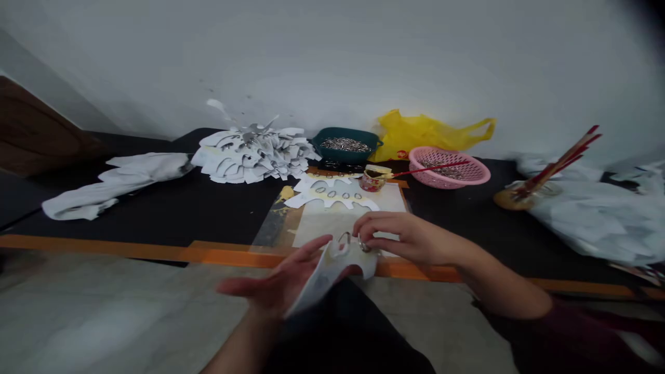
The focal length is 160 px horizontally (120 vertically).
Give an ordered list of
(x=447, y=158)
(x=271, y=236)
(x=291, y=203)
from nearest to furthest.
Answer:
(x=271, y=236) < (x=291, y=203) < (x=447, y=158)

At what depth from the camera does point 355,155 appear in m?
0.533

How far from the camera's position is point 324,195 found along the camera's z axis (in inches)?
17.15

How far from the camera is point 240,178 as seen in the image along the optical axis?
1.456ft

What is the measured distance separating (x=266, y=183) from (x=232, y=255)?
43.04 inches

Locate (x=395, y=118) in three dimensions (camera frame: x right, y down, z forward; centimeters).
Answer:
(19.9, -29.1, 52.7)

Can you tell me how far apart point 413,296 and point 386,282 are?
16.0cm

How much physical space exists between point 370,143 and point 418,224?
1.710 ft

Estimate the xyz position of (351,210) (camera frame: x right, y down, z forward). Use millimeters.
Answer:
(42, 82, 404)

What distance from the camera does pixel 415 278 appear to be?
0.299 m

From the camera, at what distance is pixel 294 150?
1.519ft

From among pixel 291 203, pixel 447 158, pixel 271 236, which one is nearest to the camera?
pixel 271 236

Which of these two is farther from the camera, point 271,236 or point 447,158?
point 447,158

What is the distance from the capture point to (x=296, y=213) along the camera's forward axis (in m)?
0.386

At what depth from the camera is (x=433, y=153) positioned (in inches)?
23.47

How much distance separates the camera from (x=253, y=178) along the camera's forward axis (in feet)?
1.465

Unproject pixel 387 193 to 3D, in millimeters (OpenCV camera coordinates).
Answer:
(153, 30, 470)

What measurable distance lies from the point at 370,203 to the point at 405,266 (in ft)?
0.617

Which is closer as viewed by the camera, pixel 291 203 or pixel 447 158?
pixel 291 203

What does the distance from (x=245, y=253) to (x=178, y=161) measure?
0.372 meters

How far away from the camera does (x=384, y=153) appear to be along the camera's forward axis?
22.43 inches

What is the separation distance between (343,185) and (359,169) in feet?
0.424
